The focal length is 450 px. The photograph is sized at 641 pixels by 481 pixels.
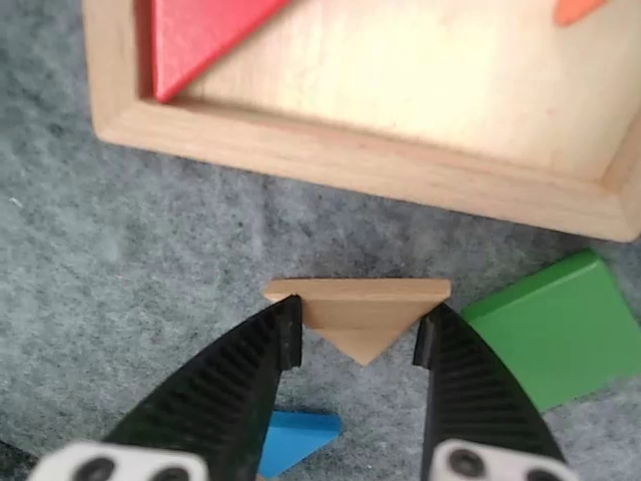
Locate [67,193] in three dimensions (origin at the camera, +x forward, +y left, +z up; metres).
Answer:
(0.111, 0.065, 0.012)

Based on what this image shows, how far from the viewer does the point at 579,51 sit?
0.088 metres

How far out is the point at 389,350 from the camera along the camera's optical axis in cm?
13.2

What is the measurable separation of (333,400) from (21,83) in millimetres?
118

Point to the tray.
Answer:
(351, 163)

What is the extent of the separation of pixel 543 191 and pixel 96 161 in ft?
0.330

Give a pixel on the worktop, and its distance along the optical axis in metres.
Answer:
(121, 261), 0.121 metres

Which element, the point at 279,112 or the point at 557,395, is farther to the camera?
the point at 557,395

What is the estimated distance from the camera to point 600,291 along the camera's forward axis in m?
0.107

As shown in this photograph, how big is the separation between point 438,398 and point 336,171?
5.0 cm

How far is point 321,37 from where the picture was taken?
0.291 feet

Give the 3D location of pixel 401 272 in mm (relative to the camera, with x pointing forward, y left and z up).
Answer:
(118, -18, -8)

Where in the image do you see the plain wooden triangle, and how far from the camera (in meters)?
(358,314), 0.114 meters

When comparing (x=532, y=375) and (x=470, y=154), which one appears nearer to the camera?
(x=470, y=154)

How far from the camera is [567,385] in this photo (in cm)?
12.1

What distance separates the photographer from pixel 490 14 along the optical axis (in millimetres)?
85

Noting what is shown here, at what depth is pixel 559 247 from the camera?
0.112 meters

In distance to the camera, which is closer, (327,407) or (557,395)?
(557,395)

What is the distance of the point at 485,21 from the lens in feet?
0.282

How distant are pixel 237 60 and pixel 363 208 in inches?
1.69
